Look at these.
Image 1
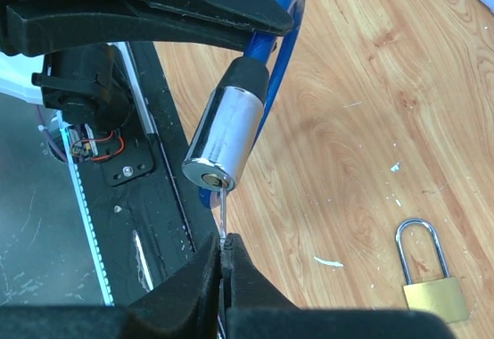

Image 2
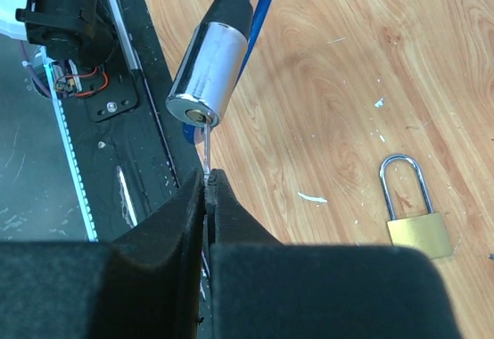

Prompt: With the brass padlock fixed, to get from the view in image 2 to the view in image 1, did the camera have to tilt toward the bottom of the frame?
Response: no

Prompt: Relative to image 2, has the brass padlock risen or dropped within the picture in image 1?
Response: dropped

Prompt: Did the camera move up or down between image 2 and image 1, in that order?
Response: up

